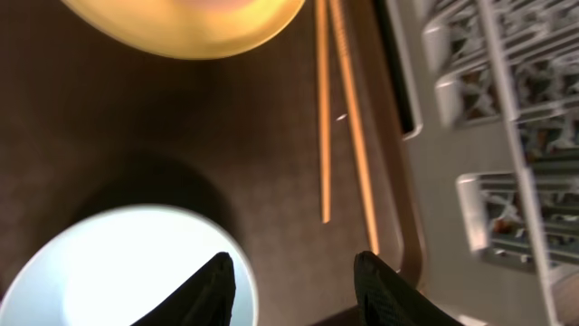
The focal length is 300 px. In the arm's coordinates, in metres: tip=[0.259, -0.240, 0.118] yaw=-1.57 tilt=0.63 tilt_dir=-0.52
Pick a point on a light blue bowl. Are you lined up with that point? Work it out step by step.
Light blue bowl: at (118, 271)
Going straight down, the gripper lands at: (230, 223)
Error right in the image: about -0.070 m
Error up in the image: about -0.027 m
Image right, in the arm's axes = (cos(yaw), sin(yaw)) = (cos(-1.57), sin(-1.57)) = (0.001, -1.000)
Image up, in the arm's axes = (-sin(yaw), cos(yaw)) = (1.000, 0.001)
Move = error right * image right + error up * image up = -0.070 * (0.001, -1.000) + (-0.027) * (1.000, 0.001) = (-0.027, 0.070) m
New position = tip + move = (0.259, -0.240) + (-0.027, 0.070) = (0.232, -0.170) m
Length of the move = sqrt((-0.027)^2 + 0.070^2) = 0.075 m
Lined up (within 0.02 m)? 0.075 >= 0.02, so no
